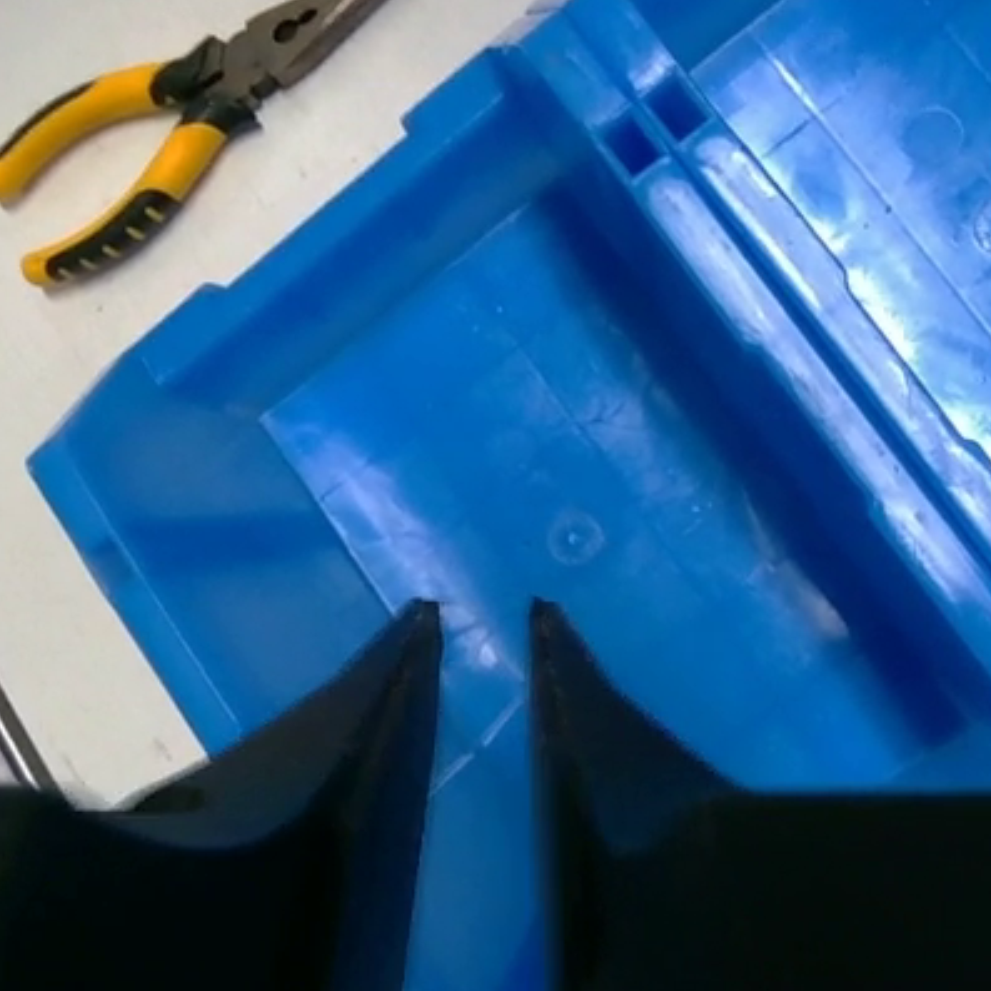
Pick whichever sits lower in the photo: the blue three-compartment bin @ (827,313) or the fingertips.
the fingertips
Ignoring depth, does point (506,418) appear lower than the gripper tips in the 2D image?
no
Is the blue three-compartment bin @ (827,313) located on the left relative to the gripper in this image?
no
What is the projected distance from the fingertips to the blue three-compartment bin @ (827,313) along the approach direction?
6.2 centimetres
